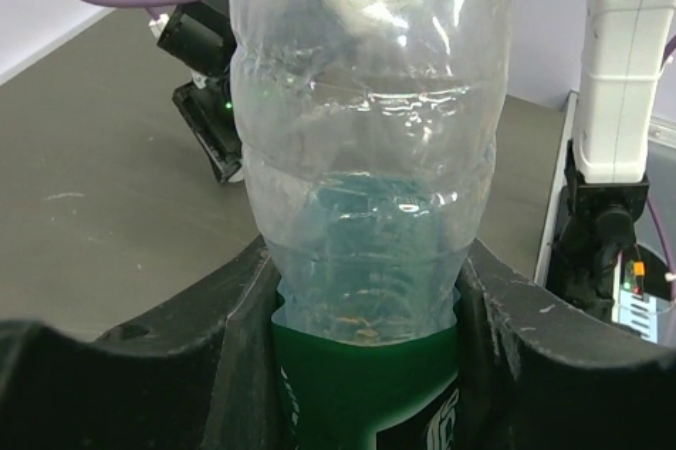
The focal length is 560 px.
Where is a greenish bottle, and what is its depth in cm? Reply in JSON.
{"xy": [372, 100], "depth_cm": 8.6}
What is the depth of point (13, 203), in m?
0.587
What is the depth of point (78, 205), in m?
0.595
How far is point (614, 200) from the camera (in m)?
0.508
